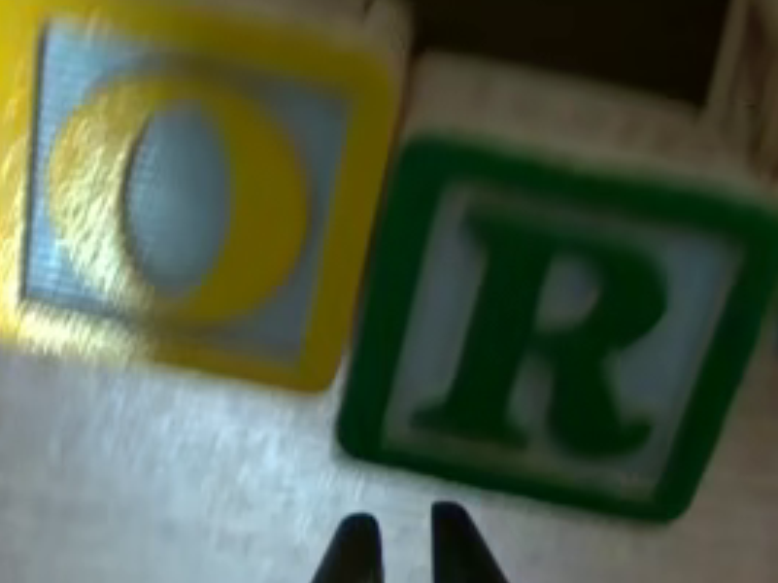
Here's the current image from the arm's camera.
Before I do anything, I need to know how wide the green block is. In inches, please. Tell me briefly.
It's about 1.1 inches across.
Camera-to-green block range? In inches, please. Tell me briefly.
2.8 inches.
